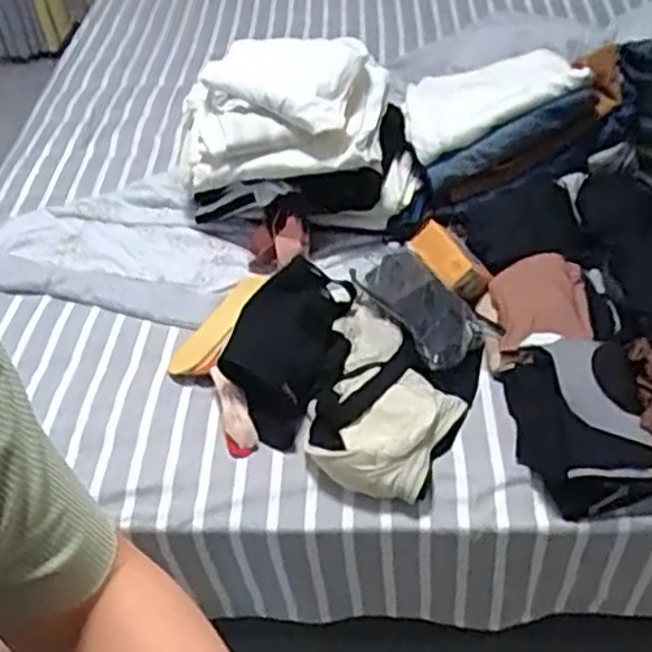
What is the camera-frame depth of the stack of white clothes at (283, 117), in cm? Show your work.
Opposite edges: (181, 123), (387, 90)
True span parallel to the image plane: about 32.1 cm
Span in the image = sqrt((387 - 181)^2 + (123 - 90)^2) = 209 px
Focal length: about 760 px
Depth = focal length * true span / span in the image = 760 * 32.1 / 209 = 116.7 cm
